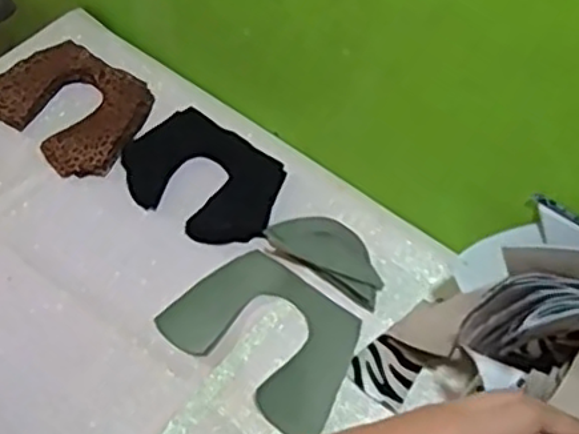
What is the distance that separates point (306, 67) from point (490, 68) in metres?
0.176

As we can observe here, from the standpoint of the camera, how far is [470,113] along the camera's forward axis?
0.673 meters

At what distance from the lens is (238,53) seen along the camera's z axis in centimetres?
76.9

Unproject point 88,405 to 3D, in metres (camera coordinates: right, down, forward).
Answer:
(-0.170, 0.158, 0.633)

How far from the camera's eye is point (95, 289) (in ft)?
2.251

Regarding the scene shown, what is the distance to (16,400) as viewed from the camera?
628mm

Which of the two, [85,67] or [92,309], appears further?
[85,67]

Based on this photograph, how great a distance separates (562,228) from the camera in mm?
667

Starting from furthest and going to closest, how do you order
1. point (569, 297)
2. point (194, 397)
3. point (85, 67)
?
point (85, 67) → point (194, 397) → point (569, 297)

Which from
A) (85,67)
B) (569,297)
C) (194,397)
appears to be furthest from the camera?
(85,67)

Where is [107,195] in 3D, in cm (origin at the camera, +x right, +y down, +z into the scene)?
(-18.3, -2.1, 74.0)

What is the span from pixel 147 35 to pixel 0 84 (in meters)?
0.176

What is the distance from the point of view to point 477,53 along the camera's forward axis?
630 millimetres

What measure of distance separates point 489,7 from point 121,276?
0.386 meters

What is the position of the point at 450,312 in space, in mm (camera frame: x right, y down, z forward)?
(123, 74, 656)

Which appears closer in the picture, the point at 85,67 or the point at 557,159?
the point at 557,159

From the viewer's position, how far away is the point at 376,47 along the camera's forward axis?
2.207 feet

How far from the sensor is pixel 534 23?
0.589m

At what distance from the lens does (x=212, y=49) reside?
785mm

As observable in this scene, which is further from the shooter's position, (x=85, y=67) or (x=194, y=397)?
(x=85, y=67)

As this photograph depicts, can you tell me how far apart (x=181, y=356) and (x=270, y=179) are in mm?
204

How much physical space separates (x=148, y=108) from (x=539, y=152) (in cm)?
38.4

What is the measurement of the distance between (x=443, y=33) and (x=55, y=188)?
1.289 ft
